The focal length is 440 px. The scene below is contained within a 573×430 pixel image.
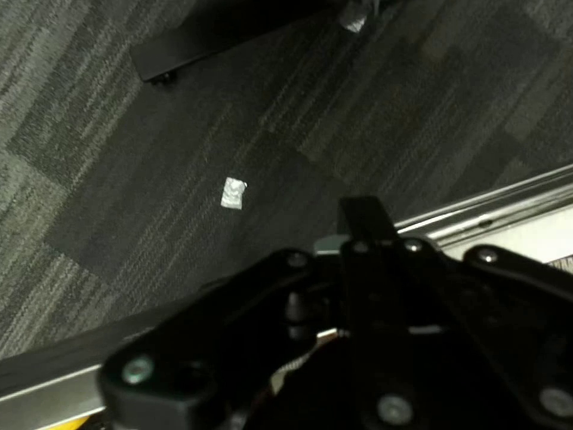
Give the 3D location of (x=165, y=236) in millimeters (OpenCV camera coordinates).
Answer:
(-332, 58, 1209)

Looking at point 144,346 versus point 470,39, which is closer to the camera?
point 144,346

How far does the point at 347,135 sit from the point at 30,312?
3.303ft

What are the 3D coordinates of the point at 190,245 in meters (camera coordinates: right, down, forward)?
(-0.263, 0.084, 1.207)

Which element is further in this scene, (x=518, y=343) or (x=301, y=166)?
(x=301, y=166)

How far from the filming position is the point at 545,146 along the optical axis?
3.704 feet

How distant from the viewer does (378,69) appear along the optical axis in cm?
113.6

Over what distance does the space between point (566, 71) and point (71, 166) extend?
1.326 m

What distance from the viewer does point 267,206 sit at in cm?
118.9

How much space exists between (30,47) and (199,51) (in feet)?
1.515

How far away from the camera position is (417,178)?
116.3 centimetres

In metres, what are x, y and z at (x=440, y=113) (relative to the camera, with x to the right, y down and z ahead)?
(0.404, -0.266, 1.141)

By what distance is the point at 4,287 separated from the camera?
1248mm

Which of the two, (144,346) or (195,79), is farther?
(195,79)

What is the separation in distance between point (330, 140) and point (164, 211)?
49.0 centimetres

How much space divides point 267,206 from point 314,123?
0.254 meters

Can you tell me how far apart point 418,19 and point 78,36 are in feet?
2.891

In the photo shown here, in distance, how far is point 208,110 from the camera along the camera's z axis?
3.852 feet

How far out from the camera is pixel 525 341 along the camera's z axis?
0.080 meters

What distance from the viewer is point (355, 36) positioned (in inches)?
44.48

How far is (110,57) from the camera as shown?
1167 mm
